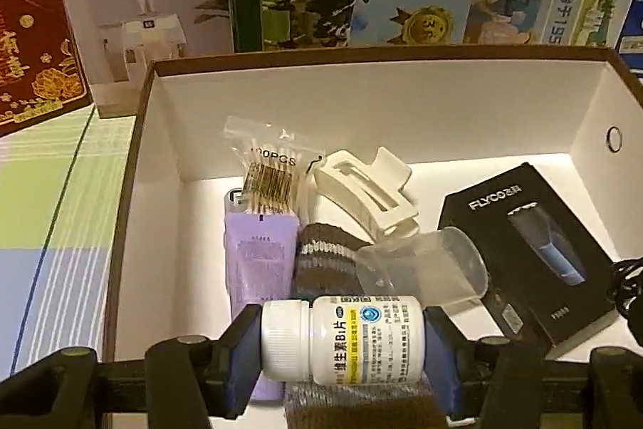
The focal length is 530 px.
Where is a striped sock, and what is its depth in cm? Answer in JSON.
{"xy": [324, 260], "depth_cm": 31.6}
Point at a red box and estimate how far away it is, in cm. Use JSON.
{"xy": [14, 39], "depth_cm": 37.2}
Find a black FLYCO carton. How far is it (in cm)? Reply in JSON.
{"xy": [537, 253], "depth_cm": 32.4}
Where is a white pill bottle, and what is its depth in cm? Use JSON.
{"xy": [342, 340], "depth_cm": 13.8}
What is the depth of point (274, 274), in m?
0.304
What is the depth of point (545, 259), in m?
0.320
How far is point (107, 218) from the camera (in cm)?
37.8
